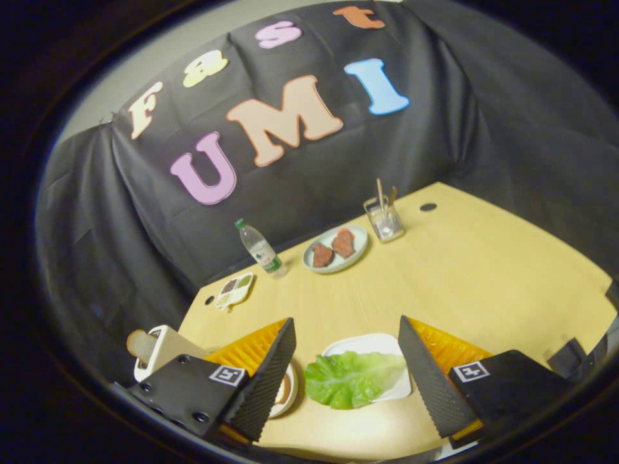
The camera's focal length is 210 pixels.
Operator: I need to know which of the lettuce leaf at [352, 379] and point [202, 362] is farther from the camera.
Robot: The farther one is the lettuce leaf at [352, 379].
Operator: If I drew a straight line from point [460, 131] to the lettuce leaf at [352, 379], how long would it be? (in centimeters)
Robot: Around 93.4 centimeters.
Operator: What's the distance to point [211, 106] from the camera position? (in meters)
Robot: Close to 0.685 meters.
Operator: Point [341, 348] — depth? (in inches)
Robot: 12.0 inches from the camera.
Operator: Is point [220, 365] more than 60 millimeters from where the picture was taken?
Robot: yes
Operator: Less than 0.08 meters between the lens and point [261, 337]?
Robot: no
